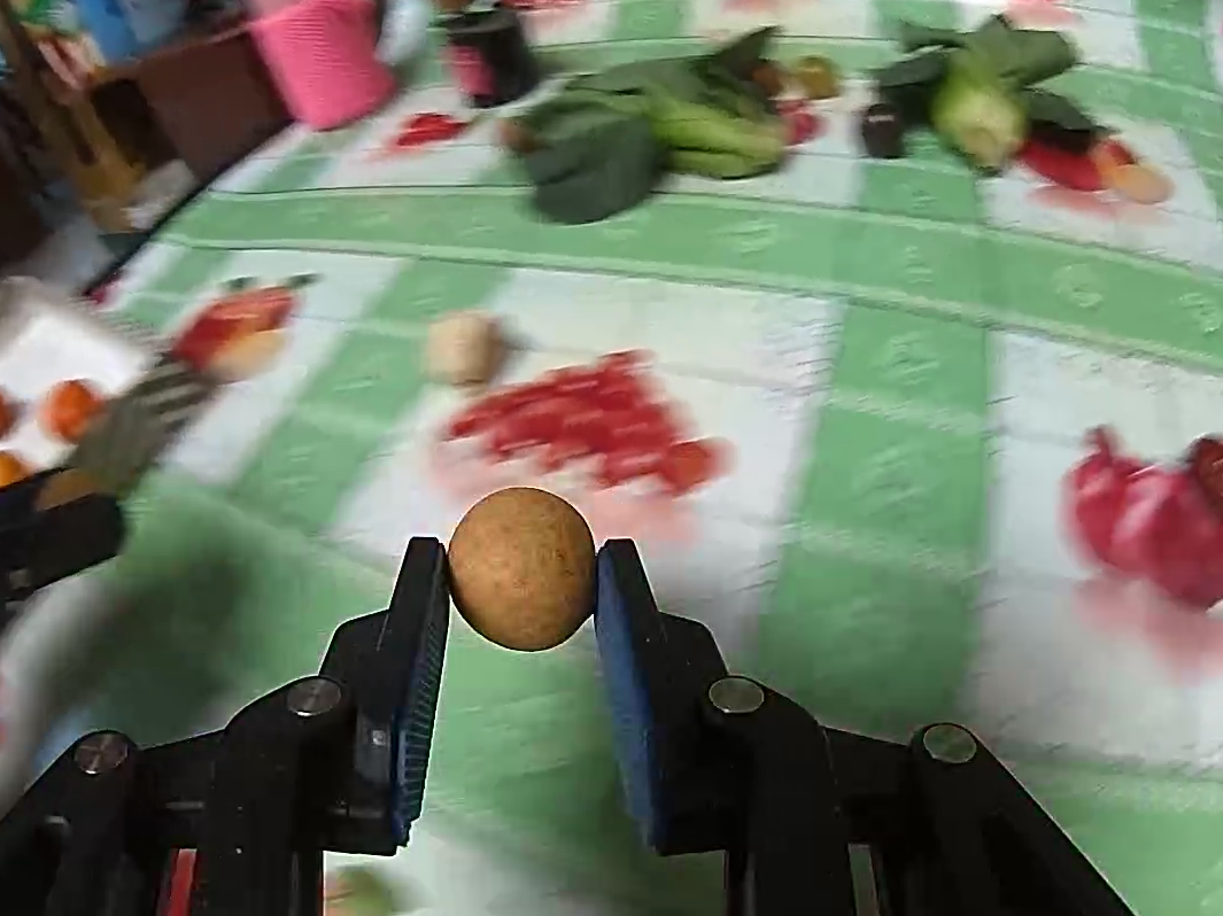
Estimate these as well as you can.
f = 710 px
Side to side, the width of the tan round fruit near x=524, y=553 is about 24 mm.
